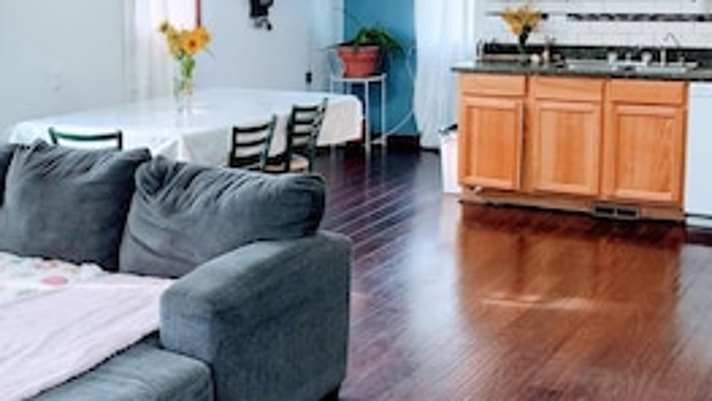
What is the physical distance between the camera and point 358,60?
9.28 m

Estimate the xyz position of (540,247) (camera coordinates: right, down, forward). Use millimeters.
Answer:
(1008, 259, 6302)

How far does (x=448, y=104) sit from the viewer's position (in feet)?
30.9

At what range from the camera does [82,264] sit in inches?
159

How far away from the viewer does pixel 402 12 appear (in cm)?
951

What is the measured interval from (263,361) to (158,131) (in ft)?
7.73

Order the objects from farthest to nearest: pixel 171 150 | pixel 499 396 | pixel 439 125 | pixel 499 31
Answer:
pixel 439 125, pixel 499 31, pixel 171 150, pixel 499 396

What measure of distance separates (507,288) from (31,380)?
307 cm

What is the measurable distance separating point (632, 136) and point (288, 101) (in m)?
2.06

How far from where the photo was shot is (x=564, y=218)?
705 cm

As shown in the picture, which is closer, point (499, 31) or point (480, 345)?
point (480, 345)

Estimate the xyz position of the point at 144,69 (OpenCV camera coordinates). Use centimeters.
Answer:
(-140, -87, 710)

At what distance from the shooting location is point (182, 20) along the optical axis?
751cm

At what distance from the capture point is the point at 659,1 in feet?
23.9

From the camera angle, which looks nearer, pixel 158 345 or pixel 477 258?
pixel 158 345

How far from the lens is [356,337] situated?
4.72 meters

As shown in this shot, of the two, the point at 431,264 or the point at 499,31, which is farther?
the point at 499,31

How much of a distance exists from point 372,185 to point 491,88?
51.7 inches

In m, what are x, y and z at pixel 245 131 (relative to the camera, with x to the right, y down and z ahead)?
(-0.59, -0.36, 5.73)

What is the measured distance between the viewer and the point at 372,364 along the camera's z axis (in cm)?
441

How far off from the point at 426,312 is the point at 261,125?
1.42 m

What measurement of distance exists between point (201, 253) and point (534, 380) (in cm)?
140

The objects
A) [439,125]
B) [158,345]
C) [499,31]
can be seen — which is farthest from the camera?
[439,125]
